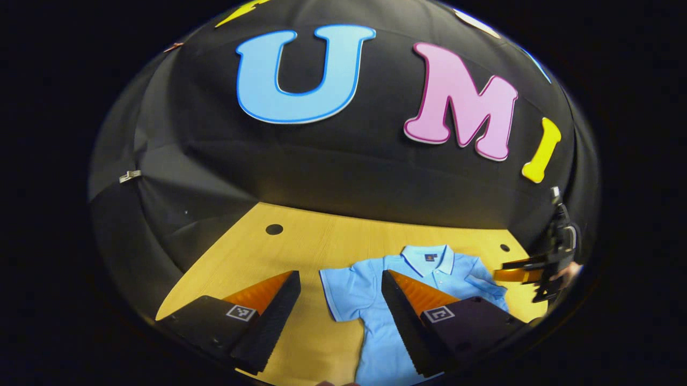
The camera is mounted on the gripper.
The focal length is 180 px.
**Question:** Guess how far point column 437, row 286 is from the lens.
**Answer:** 13.0 inches

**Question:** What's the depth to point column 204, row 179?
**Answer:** 19.3 inches

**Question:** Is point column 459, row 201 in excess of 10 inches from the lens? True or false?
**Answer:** True

